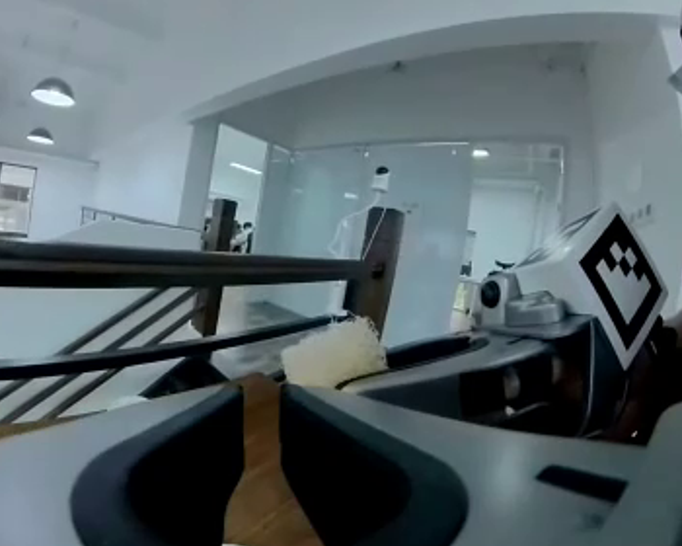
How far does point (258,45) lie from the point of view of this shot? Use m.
I'd estimate 1.878 m.

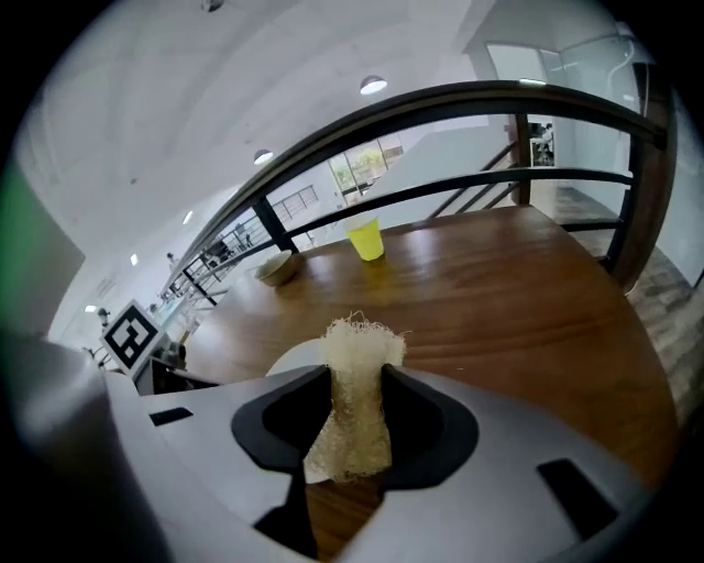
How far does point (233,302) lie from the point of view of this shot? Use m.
I'd estimate 0.464 m.

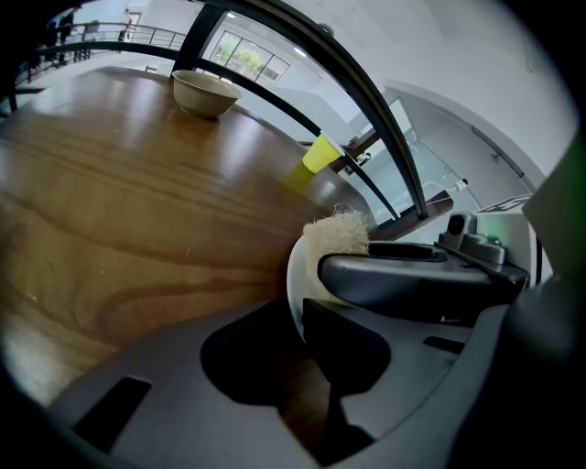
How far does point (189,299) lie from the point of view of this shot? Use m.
I'd estimate 0.072 m.

